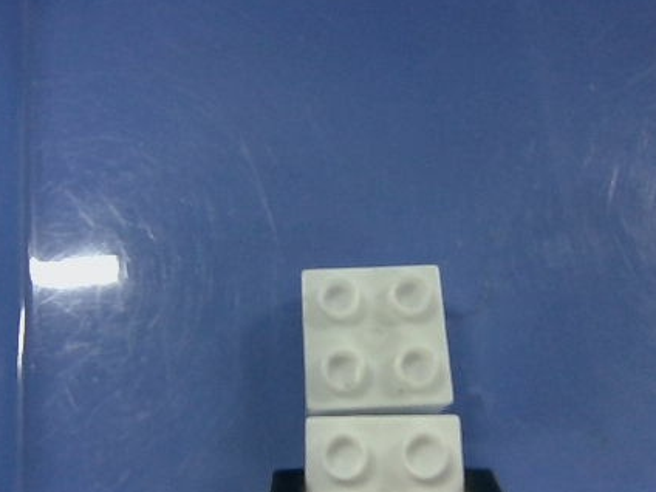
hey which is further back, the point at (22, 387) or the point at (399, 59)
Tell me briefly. I'd go with the point at (399, 59).
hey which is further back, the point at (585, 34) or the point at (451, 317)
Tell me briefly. I'd go with the point at (585, 34).
